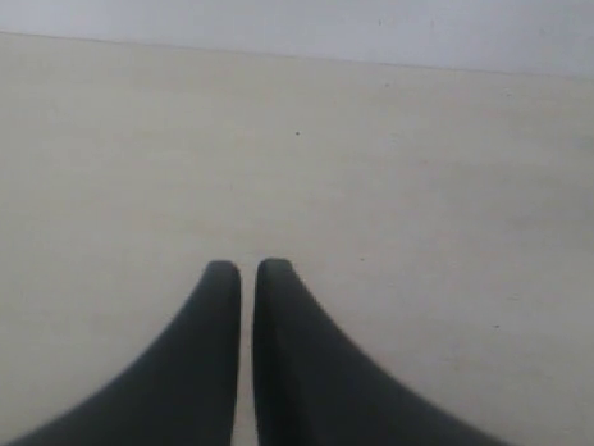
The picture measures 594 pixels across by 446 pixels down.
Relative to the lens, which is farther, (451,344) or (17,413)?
(451,344)

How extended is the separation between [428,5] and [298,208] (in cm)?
30.8

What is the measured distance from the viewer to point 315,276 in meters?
0.411

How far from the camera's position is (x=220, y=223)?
445 mm

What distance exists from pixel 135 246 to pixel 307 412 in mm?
364

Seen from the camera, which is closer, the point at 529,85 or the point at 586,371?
the point at 586,371

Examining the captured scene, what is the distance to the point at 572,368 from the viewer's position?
37.3 cm

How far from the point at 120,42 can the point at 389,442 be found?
2.286 feet

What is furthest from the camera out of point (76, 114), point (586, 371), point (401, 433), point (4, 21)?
point (4, 21)

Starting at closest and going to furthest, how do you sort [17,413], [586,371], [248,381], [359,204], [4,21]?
[248,381] < [17,413] < [586,371] < [359,204] < [4,21]

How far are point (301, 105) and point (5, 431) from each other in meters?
0.396

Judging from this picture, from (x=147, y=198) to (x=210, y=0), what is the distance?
288mm

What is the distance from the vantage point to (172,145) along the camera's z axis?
524mm

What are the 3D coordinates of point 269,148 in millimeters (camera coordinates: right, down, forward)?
(-23, -64, 535)

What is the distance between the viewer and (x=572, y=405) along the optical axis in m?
0.353

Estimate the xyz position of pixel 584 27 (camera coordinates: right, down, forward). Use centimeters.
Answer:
(29.3, -20.0, 65.6)

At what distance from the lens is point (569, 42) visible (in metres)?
0.668

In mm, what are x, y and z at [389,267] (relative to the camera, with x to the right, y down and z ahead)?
(61, 29, 426)

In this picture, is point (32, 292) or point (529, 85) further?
point (529, 85)

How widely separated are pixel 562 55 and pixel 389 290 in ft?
1.349

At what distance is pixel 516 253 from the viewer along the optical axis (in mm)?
451

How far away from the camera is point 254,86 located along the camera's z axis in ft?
2.068

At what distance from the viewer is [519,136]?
1.946ft
